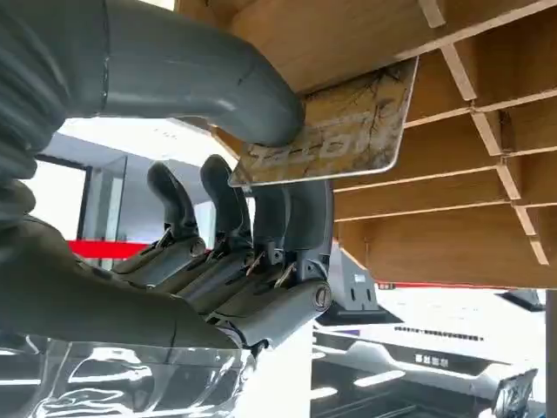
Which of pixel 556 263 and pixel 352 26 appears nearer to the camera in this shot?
pixel 352 26

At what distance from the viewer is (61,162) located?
3090mm

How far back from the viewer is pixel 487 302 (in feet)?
21.785

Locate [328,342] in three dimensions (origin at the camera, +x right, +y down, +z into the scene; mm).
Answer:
(1191, 3163, 8826)

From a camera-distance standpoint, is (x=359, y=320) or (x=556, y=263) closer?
(x=556, y=263)

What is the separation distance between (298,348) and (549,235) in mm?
3888

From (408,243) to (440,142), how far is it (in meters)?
0.092

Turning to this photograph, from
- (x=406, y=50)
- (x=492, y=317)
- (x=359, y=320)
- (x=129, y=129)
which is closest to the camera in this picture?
(x=406, y=50)

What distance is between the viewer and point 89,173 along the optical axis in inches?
127.51

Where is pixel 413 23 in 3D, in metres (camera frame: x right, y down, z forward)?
(0.038, -0.052, 0.104)

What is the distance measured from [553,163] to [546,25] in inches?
2.08

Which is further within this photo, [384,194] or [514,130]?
[384,194]

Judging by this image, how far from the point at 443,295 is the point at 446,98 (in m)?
7.970

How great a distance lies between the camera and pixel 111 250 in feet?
3.493

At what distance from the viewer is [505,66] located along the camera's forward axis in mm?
108

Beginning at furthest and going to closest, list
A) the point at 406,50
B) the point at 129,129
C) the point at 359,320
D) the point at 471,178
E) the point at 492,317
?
1. the point at 492,317
2. the point at 359,320
3. the point at 129,129
4. the point at 471,178
5. the point at 406,50

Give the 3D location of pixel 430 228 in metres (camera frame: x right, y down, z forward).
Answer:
(0.088, 0.011, 0.213)

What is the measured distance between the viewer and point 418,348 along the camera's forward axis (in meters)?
7.347

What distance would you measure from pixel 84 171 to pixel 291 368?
264.5 centimetres

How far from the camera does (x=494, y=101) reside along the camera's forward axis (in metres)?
0.107

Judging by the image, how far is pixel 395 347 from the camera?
770.0cm

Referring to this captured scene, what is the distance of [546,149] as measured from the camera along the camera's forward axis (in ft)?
0.379
